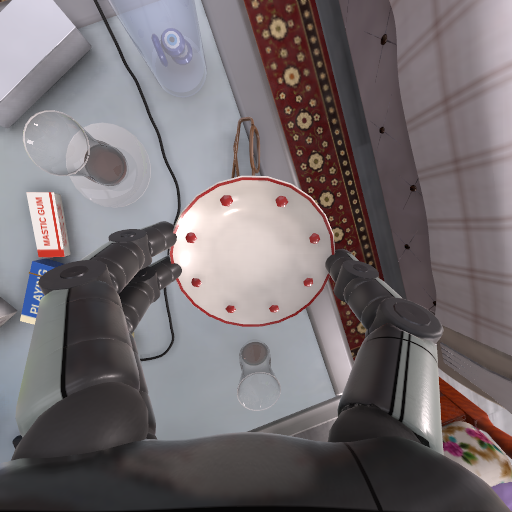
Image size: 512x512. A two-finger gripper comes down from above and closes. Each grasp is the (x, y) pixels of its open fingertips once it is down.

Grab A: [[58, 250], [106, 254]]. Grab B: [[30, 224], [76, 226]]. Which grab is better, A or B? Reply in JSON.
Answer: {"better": "B", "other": "finger_hits_object"}

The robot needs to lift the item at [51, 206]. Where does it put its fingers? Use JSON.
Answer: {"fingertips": [[28, 224], [78, 227]]}

